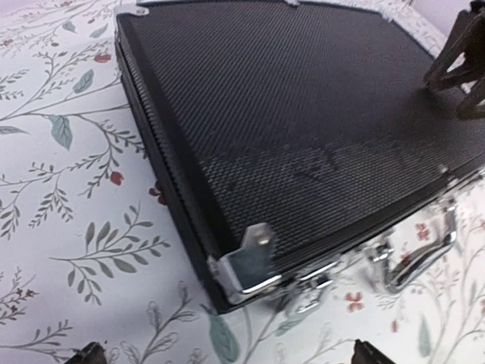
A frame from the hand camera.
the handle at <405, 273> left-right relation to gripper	Right.
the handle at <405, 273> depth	18.2 centimeters.
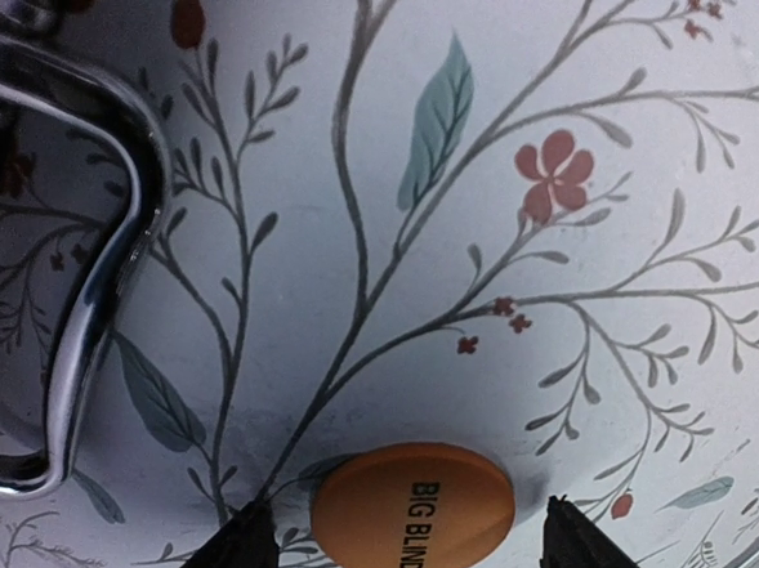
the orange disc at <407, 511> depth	9.1 centimeters.
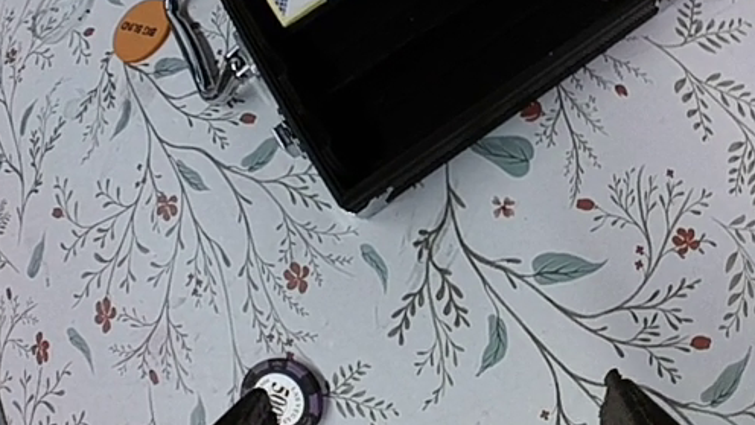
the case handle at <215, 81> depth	27.6 centimeters.
